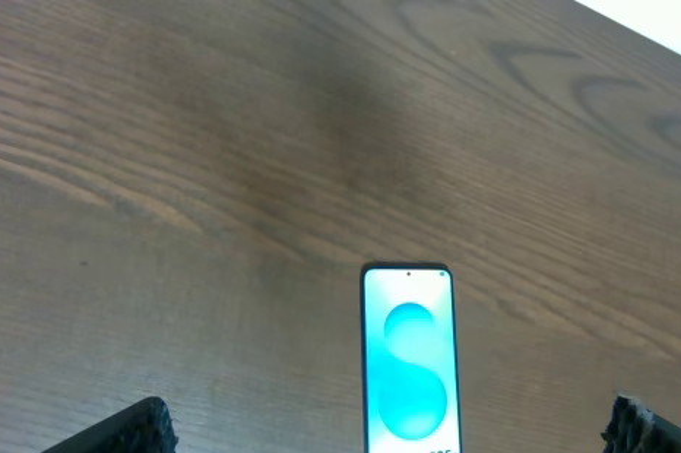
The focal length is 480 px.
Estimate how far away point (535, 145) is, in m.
0.45
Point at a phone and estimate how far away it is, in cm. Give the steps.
Position in the image: (409, 322)
Endpoints: (363, 373), (456, 369)
Apparent size = sqrt((456 - 363)**2 + (373 - 369)**2) = 93 px
Real size ~ 7.4 cm
Depth = focal length * real size / apparent size = 480 * 7.4 / 93 = 38.2 cm
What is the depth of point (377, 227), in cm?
38.0
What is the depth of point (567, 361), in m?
0.42
